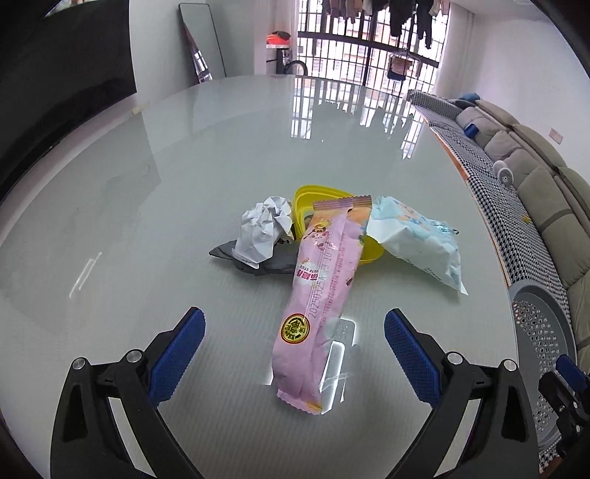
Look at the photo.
which farther the spot at (421, 161) vs the spot at (439, 283): the spot at (421, 161)
nearest to cam (the spot at (184, 232)|the spot at (344, 285)): the spot at (344, 285)
the spot at (185, 164) camera depth: 10.3 in
measured distance the spot at (104, 240) to the spot at (439, 283): 12.8 in
the spot at (104, 240) range from camera: 6.9 in
